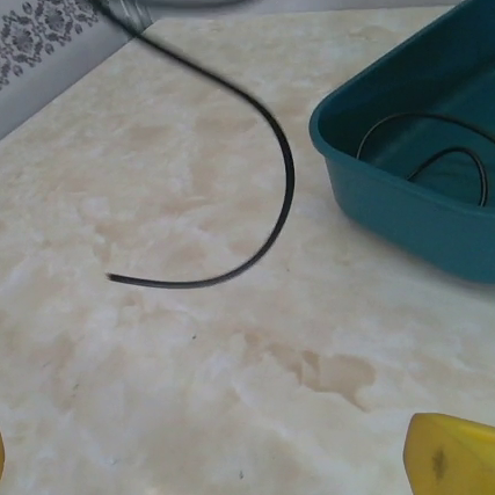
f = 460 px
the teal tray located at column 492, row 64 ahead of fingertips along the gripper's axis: 317 millimetres
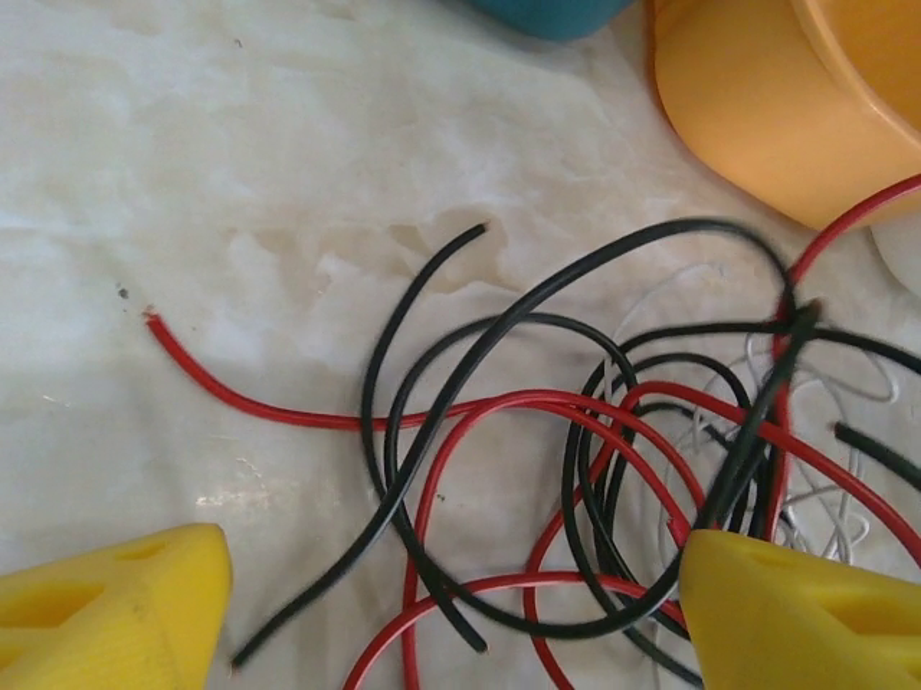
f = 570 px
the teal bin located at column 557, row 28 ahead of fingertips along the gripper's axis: 146 millimetres
